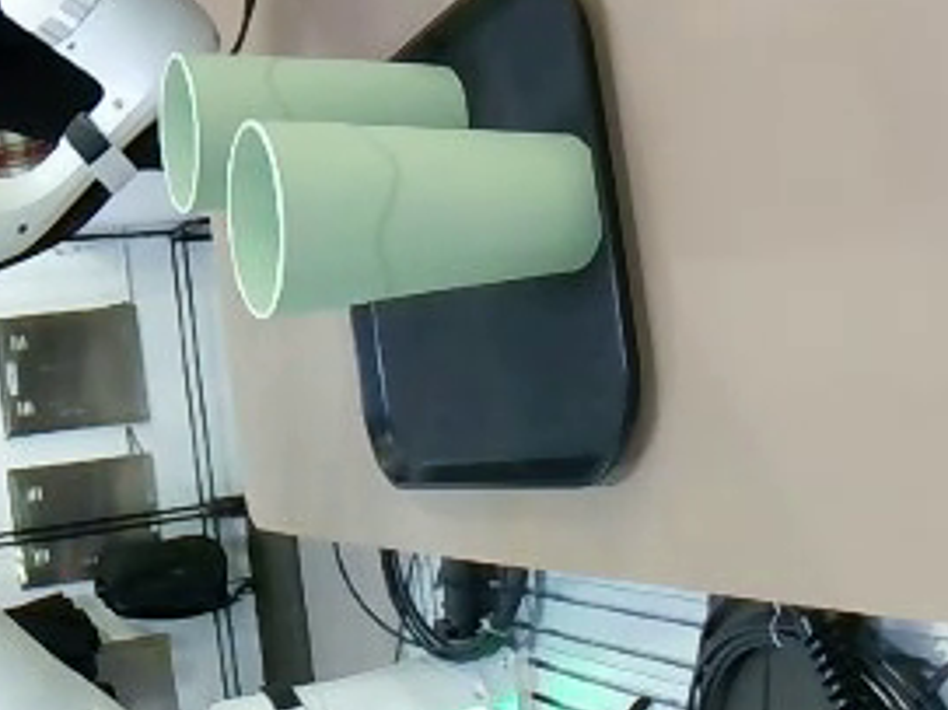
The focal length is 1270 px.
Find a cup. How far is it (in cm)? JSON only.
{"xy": [344, 218], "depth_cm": 51.2}
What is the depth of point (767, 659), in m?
0.716
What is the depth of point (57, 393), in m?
4.406
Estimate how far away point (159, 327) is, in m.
4.563
